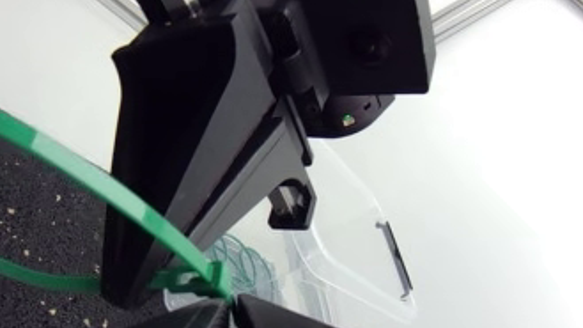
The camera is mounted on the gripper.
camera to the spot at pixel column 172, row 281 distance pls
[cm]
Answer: 9.4
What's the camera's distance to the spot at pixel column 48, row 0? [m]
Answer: 0.445
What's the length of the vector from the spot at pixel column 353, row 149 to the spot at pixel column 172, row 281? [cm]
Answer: 71.5
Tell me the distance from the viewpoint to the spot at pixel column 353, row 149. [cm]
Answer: 79.1
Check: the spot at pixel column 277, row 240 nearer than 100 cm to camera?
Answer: yes
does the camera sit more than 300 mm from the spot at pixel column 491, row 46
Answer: yes
